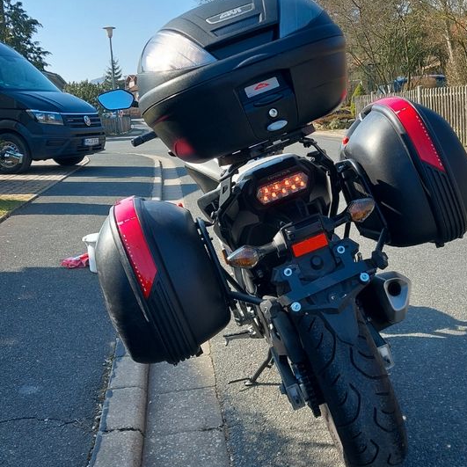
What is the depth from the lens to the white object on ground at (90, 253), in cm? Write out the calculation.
Edges: (94, 233), (92, 273)
Physical span across the line of sight ≈ 17.7 cm
Span in the image = √((94 − 92)² + (273 − 233)²) = 40 px
Focal length ≈ 680 px
Distance from the camera = focal length × physical span / span in the image = 680 × 17.7 / 40 = 300.9 cm
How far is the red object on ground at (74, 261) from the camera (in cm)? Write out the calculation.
Edges: (61, 266), (88, 259)
Physical span across the line of sight ≈ 23.5 cm
Span in the image = √((88 − 61)² + (266 − 259)²) = 28 px
Distance from the camera = focal length × physical span / span in the image = 680 × 23.5 / 28 = 570.7 cm
